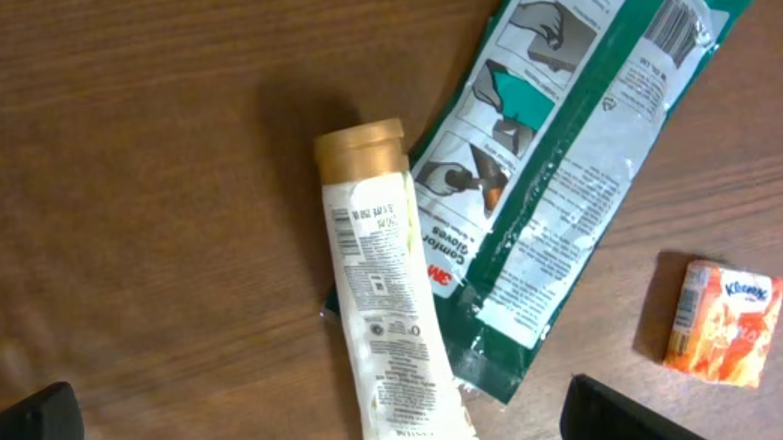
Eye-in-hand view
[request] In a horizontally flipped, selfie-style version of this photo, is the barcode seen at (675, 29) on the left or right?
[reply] left
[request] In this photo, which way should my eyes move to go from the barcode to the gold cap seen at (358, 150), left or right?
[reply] left
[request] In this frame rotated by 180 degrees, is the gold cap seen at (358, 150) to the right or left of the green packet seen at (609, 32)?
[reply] right
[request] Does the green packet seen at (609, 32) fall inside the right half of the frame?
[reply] yes
